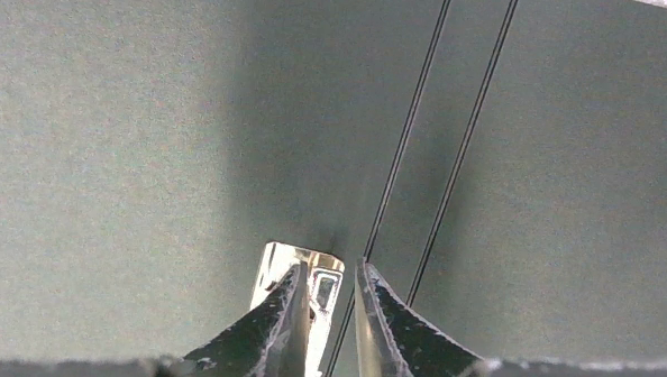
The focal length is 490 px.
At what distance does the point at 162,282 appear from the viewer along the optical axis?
176 millimetres

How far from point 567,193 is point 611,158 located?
1.7 centimetres

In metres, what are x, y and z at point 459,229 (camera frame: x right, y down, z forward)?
(0.043, 0.014, 0.164)

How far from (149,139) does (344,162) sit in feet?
0.221

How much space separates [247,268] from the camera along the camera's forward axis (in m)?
0.174

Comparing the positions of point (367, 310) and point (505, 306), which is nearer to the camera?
point (367, 310)

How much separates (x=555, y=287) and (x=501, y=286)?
0.060 ft

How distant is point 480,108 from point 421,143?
21mm

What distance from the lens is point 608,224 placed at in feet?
0.523

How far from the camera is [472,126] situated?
15.8cm

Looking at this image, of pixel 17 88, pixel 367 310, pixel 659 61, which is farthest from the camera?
pixel 17 88

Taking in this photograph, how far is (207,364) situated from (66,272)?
0.133 m

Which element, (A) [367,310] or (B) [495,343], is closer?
(A) [367,310]

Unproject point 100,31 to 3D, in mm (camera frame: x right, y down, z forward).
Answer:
(-77, -52, 164)

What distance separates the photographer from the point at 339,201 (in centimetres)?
16.6

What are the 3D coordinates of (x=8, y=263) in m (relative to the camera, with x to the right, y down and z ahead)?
(-0.121, 0.028, 0.179)

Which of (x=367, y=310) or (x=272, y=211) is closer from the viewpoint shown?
(x=367, y=310)

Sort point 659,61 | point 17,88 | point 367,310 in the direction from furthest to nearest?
point 17,88 → point 659,61 → point 367,310

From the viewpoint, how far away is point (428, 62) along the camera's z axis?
0.512ft

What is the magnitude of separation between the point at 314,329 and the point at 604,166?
0.113 m

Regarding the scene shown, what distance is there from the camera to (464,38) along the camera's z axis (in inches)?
6.06

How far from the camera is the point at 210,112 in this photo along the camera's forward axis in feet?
0.542

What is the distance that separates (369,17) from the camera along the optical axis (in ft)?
0.510
